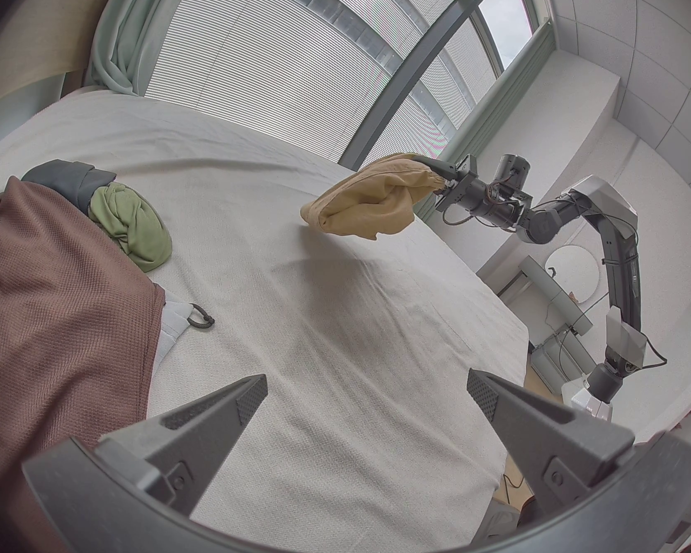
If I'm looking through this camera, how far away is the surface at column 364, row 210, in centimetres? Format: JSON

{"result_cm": 26.9}

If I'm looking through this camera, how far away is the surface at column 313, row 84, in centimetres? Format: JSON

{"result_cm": 95.0}

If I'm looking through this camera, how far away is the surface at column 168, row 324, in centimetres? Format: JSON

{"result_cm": 16.6}

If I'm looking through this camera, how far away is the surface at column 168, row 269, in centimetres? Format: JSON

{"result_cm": 21.2}

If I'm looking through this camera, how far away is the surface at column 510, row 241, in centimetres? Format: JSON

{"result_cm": 173.6}

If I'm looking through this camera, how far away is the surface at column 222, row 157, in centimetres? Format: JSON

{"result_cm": 47.7}

